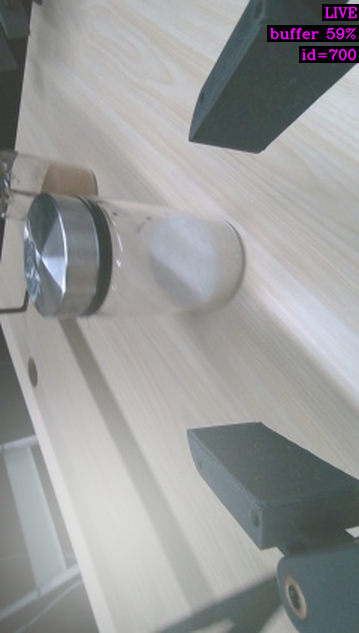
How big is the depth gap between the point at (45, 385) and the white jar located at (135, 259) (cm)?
around 39.0 cm
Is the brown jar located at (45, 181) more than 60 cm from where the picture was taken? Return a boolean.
false
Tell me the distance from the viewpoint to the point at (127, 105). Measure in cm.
around 33.1 cm
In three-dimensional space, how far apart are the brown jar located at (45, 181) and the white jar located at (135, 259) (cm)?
around 24.5 cm
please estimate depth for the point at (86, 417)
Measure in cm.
around 44.9 cm
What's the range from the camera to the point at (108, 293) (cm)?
around 18.1 cm
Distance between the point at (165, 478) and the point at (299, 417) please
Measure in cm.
around 17.2 cm
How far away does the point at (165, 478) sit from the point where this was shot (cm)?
around 31.6 cm
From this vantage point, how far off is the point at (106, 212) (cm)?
around 18.1 cm
